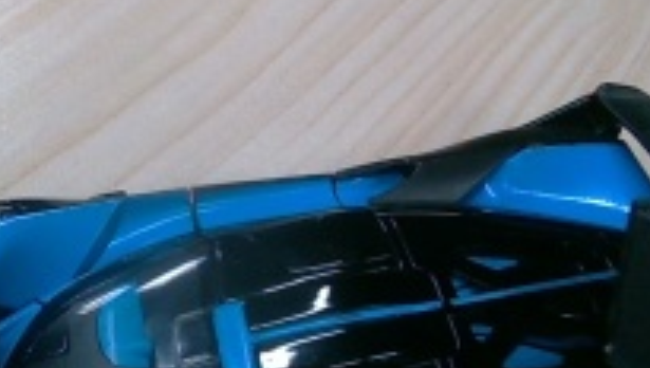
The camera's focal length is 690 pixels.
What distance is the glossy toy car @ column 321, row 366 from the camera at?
3.4 inches

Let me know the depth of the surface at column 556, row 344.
3.9 inches

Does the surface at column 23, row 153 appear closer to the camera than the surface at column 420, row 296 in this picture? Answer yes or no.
No

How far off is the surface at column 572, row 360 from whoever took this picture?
3.9 inches

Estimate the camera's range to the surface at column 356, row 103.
6.3 inches

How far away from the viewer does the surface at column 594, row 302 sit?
4.0 inches

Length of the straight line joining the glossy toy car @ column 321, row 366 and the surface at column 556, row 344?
1.4 inches

